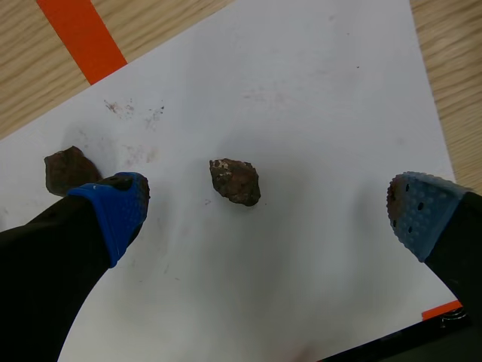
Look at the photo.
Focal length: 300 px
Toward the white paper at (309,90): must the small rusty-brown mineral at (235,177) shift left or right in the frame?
right
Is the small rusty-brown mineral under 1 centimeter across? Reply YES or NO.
NO
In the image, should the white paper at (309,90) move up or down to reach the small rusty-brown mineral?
down
